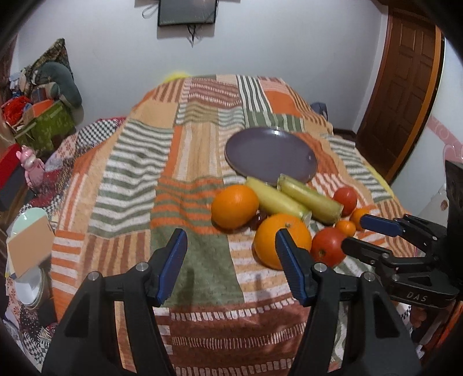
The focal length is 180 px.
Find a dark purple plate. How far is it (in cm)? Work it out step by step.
Pixel: (262, 153)
Endpoints: (227, 141), (316, 170)
Size in pixels = √((316 − 227)² + (170 − 141)²) = 94 px
Physical size ≈ 18.9 cm
Depth = focal length × physical size / size in pixels = 180 × 18.9 / 94 = 36.2 cm
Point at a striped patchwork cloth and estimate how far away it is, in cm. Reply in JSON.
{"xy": [232, 316], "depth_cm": 13.1}
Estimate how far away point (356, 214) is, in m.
0.226
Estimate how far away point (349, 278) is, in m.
0.065
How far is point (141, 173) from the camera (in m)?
0.296
